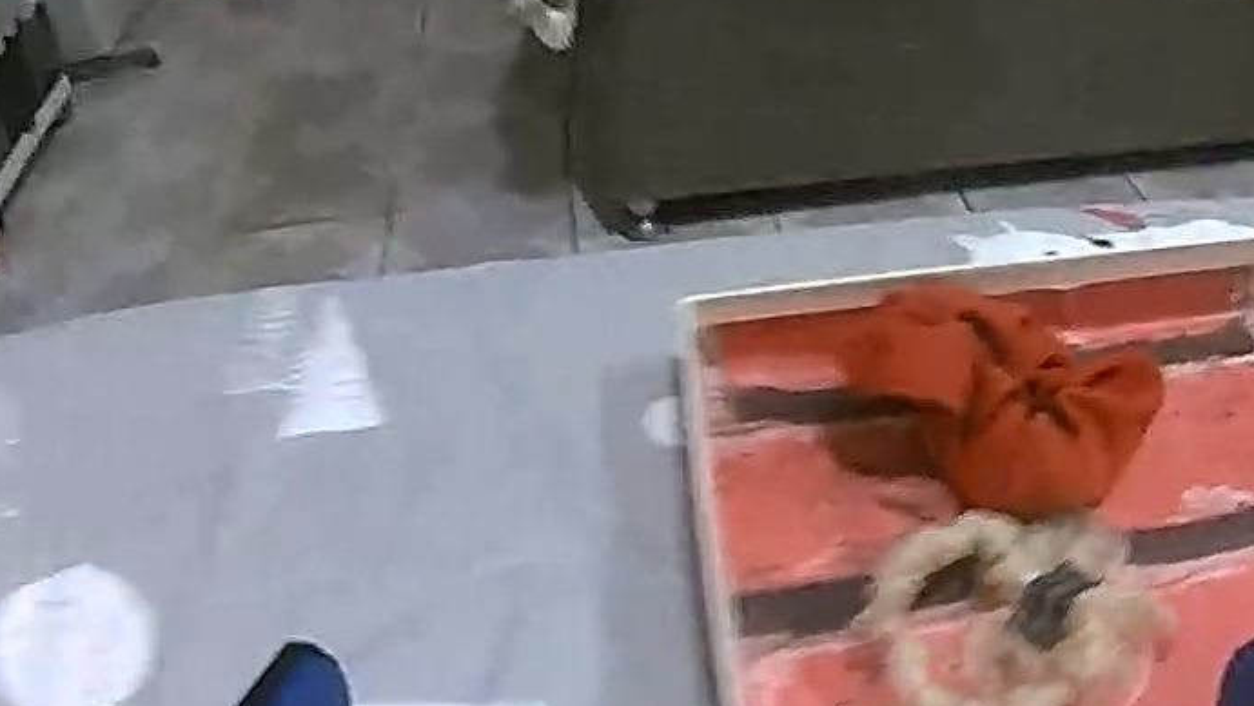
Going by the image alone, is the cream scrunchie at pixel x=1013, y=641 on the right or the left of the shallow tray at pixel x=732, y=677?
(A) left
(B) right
(B)
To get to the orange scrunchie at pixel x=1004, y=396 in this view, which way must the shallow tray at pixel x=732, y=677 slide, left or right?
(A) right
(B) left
(A)
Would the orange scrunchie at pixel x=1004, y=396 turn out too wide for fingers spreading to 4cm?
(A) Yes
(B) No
(A)
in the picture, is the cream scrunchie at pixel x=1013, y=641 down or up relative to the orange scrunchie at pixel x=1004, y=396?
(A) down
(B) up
(A)
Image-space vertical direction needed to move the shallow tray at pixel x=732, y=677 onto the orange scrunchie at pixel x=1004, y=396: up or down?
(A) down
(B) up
(B)
